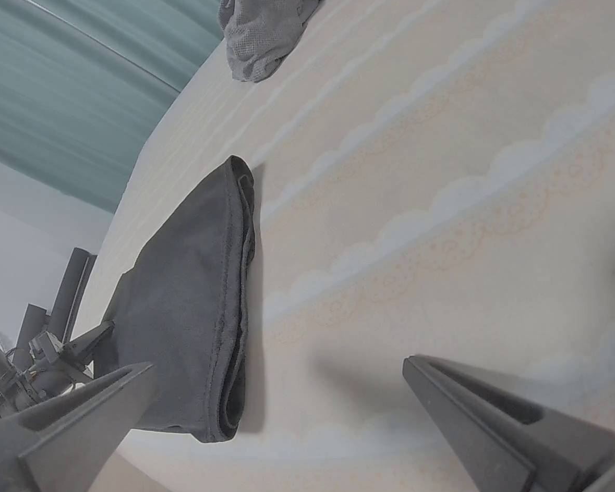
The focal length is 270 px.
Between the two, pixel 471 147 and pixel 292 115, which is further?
pixel 292 115

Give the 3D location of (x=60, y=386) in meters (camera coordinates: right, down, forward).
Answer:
(-0.317, 0.193, 0.244)

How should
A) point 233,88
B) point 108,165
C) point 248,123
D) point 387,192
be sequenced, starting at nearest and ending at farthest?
1. point 387,192
2. point 248,123
3. point 233,88
4. point 108,165

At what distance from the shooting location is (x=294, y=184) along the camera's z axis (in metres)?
0.190

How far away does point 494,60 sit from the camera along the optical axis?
4.32 inches

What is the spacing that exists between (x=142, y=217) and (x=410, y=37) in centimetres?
58.0

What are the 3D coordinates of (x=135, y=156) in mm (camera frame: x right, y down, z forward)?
(-1312, -689, 1756)

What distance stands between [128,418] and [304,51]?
35.4cm

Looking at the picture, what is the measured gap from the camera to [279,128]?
238 millimetres

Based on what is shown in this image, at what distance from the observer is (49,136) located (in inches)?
55.66

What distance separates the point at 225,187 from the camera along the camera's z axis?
0.688ft

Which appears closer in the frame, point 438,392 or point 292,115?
point 438,392

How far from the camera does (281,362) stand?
139mm

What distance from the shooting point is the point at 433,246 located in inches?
4.28

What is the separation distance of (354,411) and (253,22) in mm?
399

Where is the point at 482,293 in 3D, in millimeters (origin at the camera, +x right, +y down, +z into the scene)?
(64, 17, 90)

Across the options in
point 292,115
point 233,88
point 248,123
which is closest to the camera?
point 292,115

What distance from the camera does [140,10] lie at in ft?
3.160

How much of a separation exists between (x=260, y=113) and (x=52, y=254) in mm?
2659

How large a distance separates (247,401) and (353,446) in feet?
0.230

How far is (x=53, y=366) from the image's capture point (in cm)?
23.7

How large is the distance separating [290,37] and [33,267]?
270.8 cm

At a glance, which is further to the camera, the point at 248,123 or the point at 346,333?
the point at 248,123
